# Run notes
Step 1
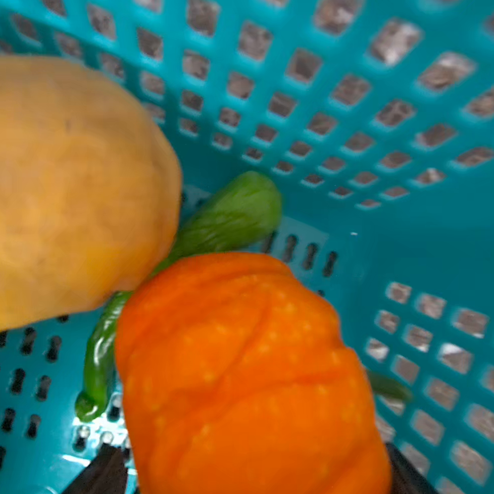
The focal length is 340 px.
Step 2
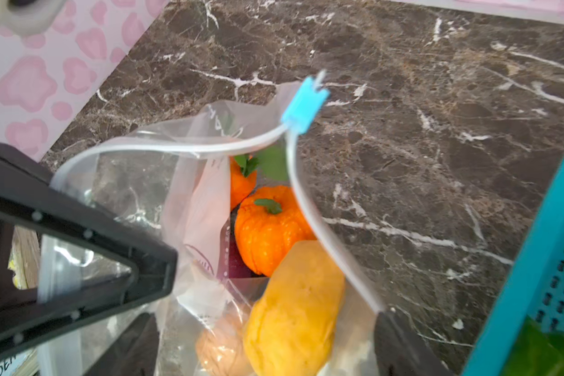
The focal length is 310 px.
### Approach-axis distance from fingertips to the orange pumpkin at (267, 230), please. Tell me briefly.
12.6 centimeters ahead.

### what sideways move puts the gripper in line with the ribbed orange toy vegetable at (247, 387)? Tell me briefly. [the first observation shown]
It comes to 0.1 centimeters to the right.

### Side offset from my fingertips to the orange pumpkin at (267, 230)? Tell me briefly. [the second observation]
0.5 centimeters to the right or so.

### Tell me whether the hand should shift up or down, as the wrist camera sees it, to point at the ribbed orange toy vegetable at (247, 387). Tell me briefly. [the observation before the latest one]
Up, in the image.

